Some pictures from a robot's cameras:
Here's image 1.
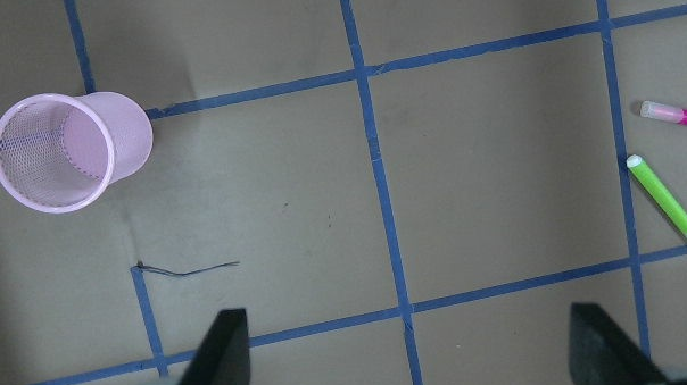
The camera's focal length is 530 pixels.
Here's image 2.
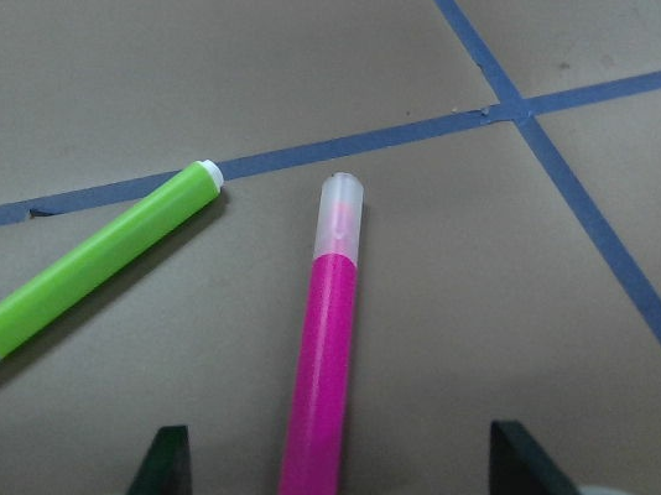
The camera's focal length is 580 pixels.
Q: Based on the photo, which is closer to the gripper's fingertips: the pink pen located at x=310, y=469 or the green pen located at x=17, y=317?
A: pink pen
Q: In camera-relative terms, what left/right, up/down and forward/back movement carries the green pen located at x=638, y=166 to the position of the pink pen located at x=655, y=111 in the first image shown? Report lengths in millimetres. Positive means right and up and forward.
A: (17, 54, 1)
